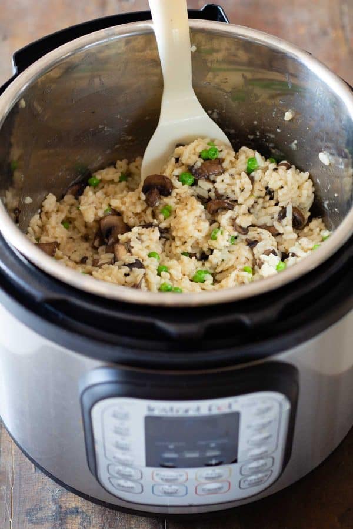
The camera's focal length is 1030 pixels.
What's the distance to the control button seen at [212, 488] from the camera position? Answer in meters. 0.69
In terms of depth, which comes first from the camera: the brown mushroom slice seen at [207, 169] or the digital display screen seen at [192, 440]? digital display screen
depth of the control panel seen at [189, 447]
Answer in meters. 0.65
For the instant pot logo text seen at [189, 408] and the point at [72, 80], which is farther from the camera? point at [72, 80]
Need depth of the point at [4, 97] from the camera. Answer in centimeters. 72
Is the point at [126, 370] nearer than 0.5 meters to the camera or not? no
